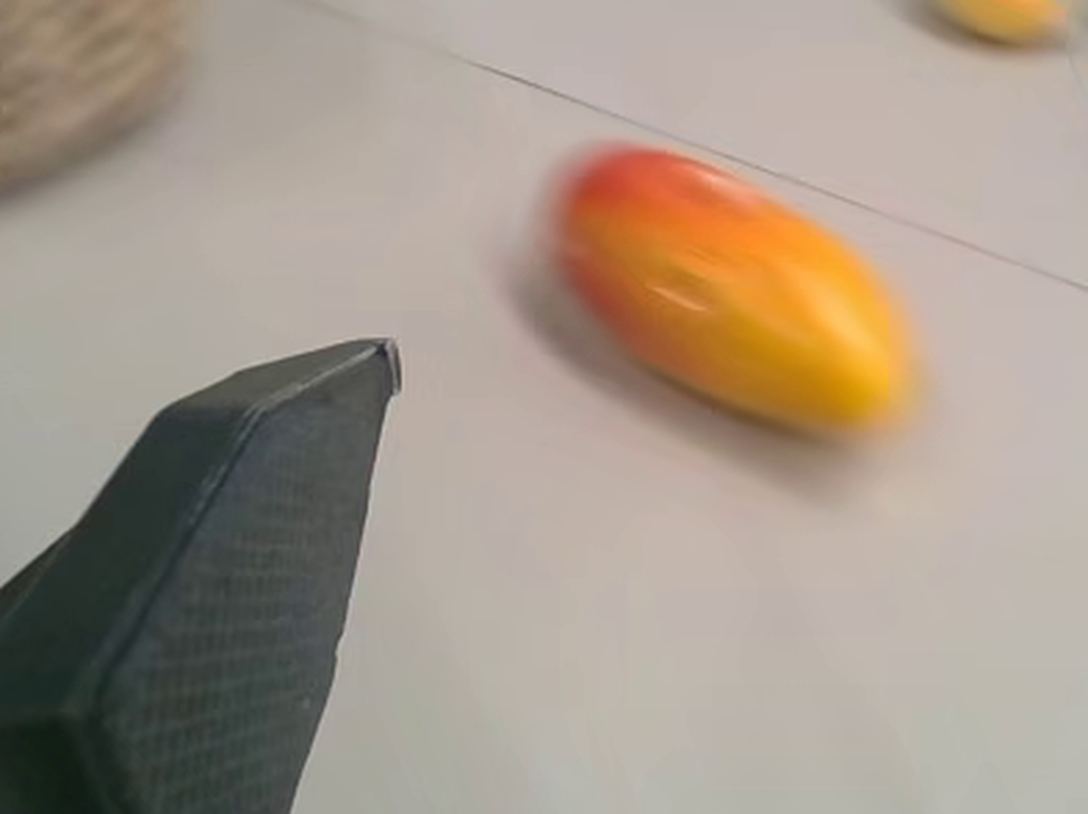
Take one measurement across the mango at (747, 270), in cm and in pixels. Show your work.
Physical size ≈ 5.0 cm
Opposite edges: (686, 385), (783, 205)
Size in the image = sqrt((783 - 686)^2 + (385 - 205)^2) = 204 px
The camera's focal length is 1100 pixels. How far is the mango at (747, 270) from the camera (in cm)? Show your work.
Distance = focal length * physical size / size in the image = 1100 * 5.0 / 204 = 27.0 cm
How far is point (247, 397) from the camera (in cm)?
7.6
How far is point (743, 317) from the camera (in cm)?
25.1
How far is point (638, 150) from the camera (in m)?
0.285
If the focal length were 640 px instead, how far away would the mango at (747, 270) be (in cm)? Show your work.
Distance = focal length * physical size / size in the image = 640 * 5.0 / 204 = 15.7 cm
